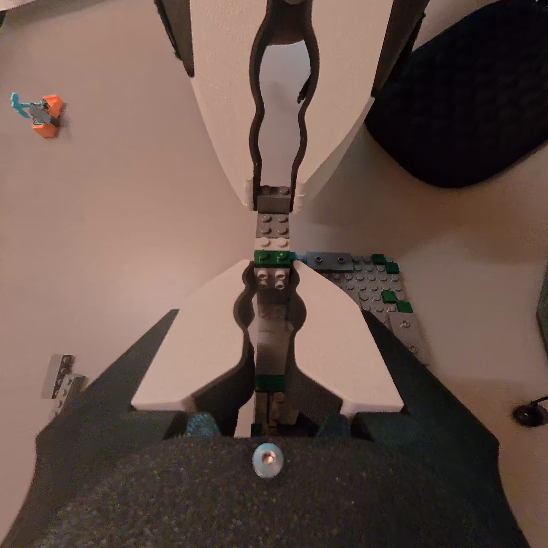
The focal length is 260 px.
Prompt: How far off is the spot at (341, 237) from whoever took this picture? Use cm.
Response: Roughly 20.9 cm

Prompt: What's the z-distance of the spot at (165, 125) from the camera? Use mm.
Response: Roughly 256 mm

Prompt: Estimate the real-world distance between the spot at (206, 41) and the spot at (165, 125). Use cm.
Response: Roughly 19.4 cm

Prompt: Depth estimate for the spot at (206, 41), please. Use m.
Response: Roughly 0.092 m

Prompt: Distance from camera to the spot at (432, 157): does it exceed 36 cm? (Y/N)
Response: N

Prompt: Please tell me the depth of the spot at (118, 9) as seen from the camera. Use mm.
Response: Roughly 306 mm

